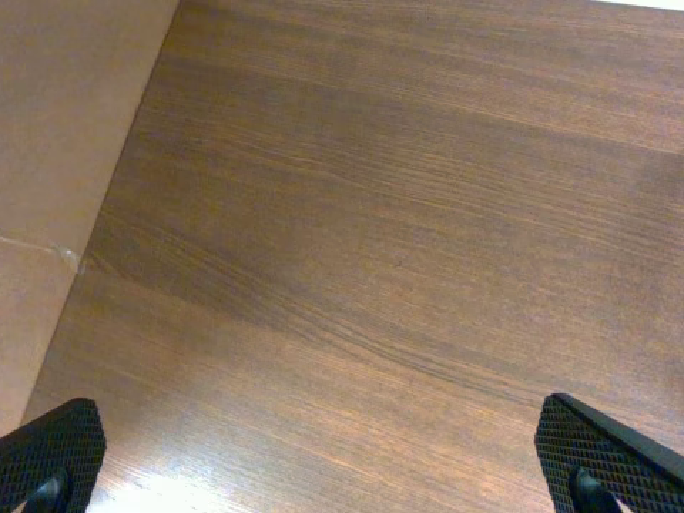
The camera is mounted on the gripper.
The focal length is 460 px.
Measured in 3D, the distance from pixel (x=413, y=247) to pixel (x=641, y=207) is 21 centimeters.
Measured in 3D, the distance from pixel (x=413, y=298) to pixel (x=569, y=158) is 20 centimeters.
Measured in 3D, the distance from pixel (x=453, y=463) to pixel (x=322, y=322) is 18 centimeters.
